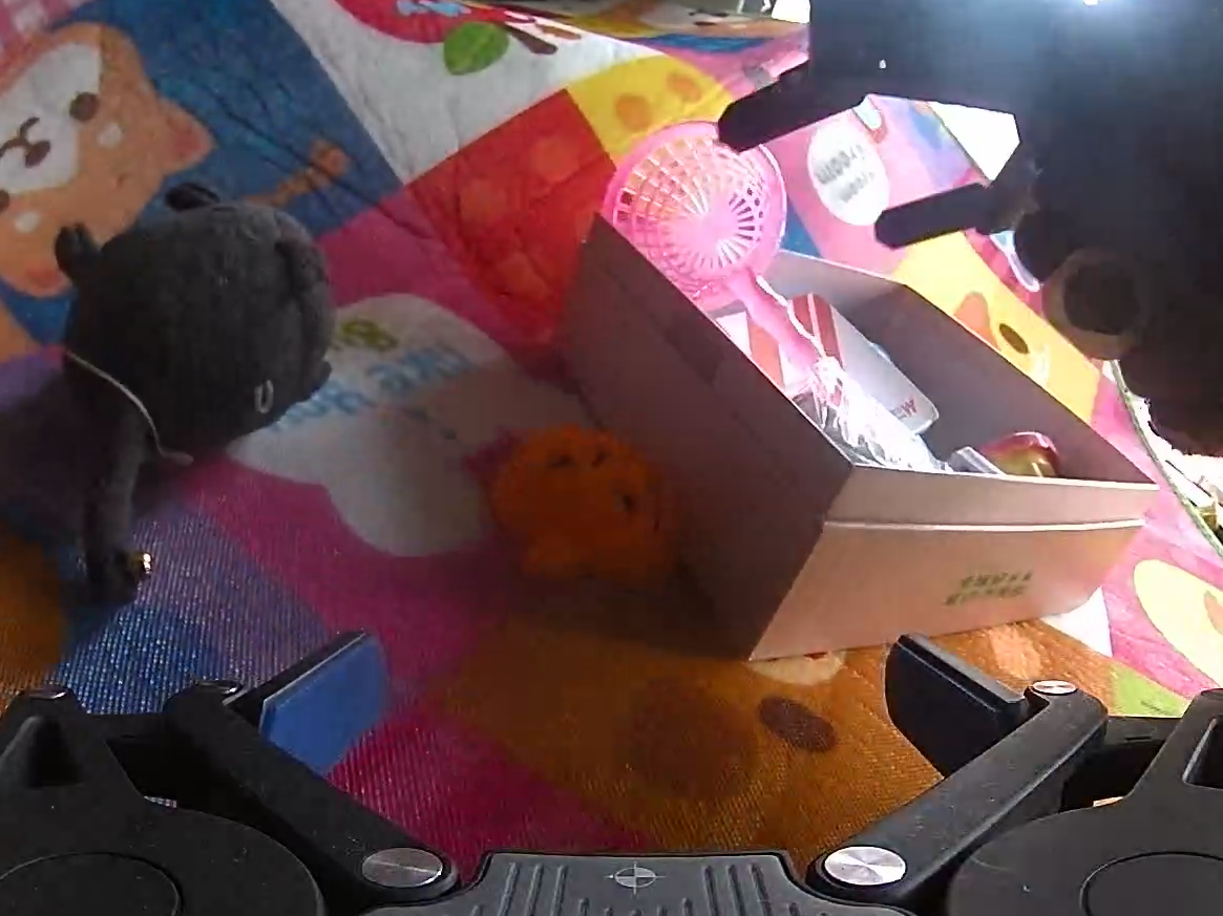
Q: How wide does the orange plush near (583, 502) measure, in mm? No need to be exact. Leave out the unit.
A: 55
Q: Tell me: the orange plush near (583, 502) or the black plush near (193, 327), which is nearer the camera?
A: black plush
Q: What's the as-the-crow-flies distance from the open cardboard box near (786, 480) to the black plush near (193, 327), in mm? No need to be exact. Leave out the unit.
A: 164
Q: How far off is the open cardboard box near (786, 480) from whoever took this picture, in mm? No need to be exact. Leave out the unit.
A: 210
